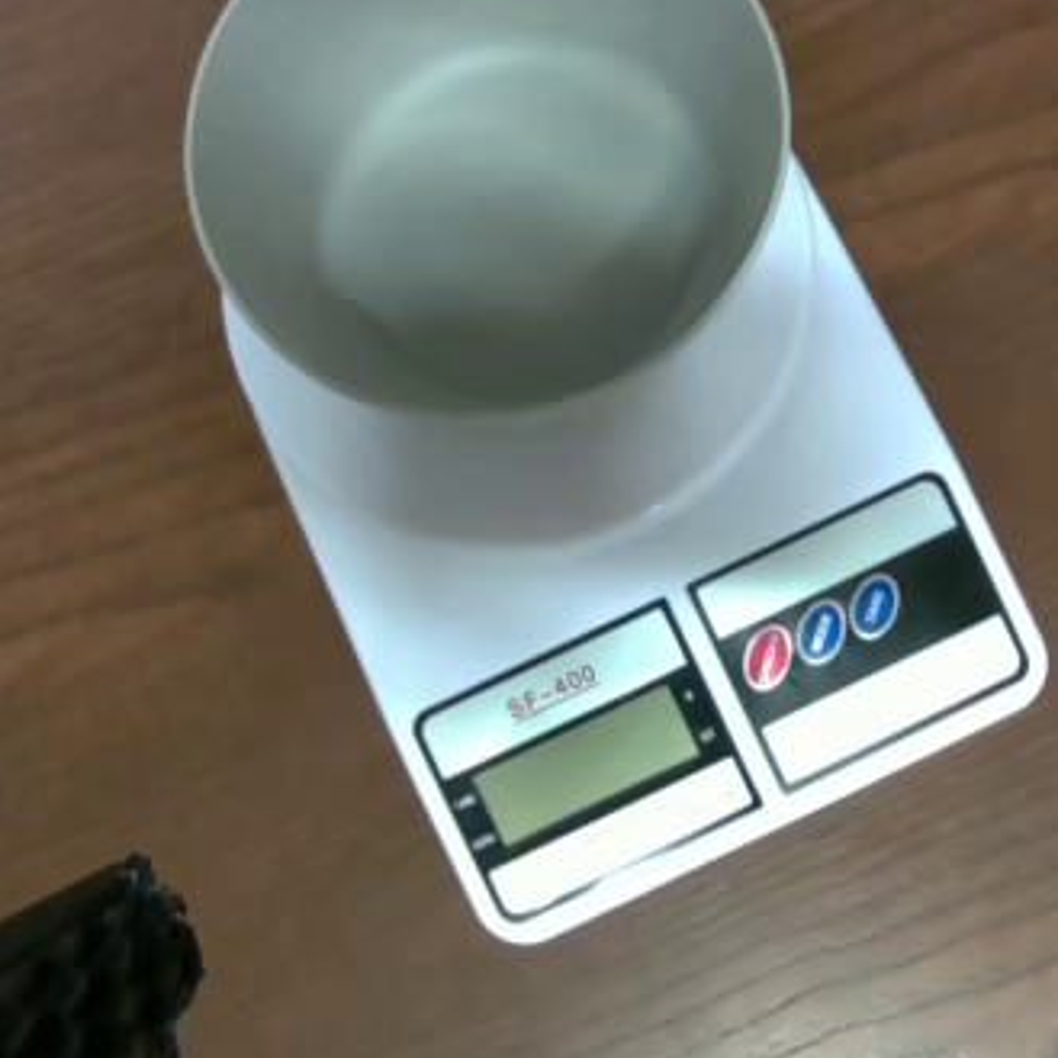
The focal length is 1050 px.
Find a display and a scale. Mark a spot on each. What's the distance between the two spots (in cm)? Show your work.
Display: at (625, 744), depth ≈ 25.2 cm
Scale: at (683, 606), depth ≈ 25.3 cm
Offset in the image plane ≈ 3.6 cm
Depth offset = 25.3 − 25.2 = 0.1 cm
Distance = √(offset in the image plane² + depth offset²) = √(3.6² + 0.1²) = 3.6 cm
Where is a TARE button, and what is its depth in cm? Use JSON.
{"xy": [818, 635], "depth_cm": 25.4}
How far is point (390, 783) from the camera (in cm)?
27.0
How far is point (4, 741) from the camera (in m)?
0.274
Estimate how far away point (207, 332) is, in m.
0.288
